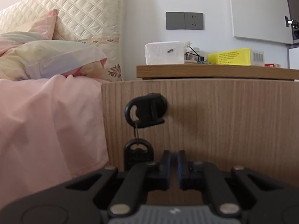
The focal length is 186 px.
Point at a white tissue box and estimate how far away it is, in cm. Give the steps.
Pixel: (164, 53)
Opposite edges: (145, 53), (185, 52)
Apparent size = sqrt((185 - 145)**2 + (53 - 52)**2) = 40 px
Physical size ~ 9.4 cm
Distance = focal length * physical size / apparent size = 186 * 9.4 / 40 = 43.7 cm
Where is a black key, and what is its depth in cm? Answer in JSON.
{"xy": [150, 107], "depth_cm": 14.1}
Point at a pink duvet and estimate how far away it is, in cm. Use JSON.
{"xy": [40, 120], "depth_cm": 17.1}
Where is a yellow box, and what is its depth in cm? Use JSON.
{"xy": [229, 56], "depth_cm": 43.3}
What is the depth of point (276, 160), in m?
0.176
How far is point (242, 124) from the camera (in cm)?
17.0
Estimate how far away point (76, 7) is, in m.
0.611
